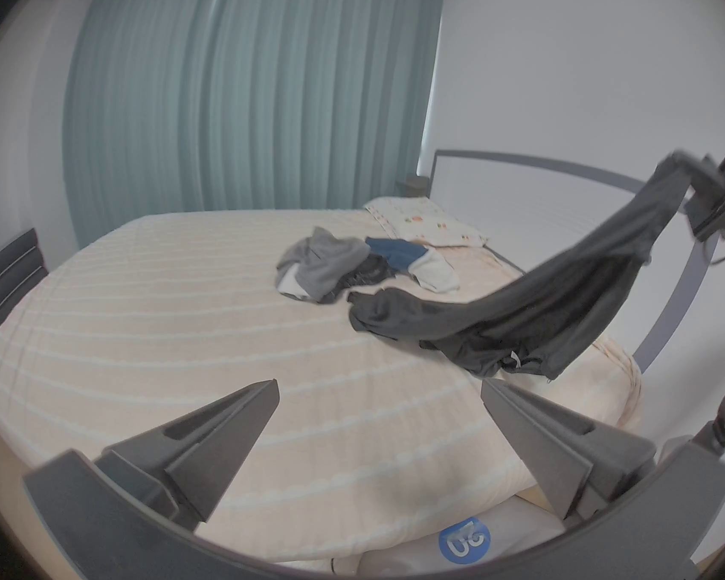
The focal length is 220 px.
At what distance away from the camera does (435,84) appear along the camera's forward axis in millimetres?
1174

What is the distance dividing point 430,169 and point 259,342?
1.532m

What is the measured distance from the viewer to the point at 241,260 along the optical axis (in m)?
0.674

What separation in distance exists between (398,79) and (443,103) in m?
0.424

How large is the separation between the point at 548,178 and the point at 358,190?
1.348 meters

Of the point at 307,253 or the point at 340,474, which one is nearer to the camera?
the point at 340,474

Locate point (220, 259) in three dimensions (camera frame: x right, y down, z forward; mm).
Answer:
(-479, -98, 674)

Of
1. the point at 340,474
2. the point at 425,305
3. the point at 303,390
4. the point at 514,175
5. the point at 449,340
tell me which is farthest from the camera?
the point at 514,175

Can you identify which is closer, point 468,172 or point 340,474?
point 340,474

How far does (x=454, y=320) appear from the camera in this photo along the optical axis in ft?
1.090

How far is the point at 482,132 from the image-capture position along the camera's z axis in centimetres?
84.1

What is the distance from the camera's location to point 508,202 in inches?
29.55

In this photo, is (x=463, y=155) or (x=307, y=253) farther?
(x=463, y=155)

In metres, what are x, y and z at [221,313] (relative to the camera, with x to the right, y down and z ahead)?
(-0.321, 0.057, 0.459)

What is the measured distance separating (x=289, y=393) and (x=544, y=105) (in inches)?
45.35

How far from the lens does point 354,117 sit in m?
1.302

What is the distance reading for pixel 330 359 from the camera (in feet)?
1.286

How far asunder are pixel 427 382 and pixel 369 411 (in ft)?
0.372

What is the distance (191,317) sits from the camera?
0.433m

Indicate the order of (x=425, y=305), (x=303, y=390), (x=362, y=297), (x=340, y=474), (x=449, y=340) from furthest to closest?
(x=362, y=297), (x=425, y=305), (x=449, y=340), (x=303, y=390), (x=340, y=474)

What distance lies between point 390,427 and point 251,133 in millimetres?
1789

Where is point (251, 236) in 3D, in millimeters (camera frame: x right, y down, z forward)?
(-470, -222, 870)

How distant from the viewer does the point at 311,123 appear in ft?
4.212
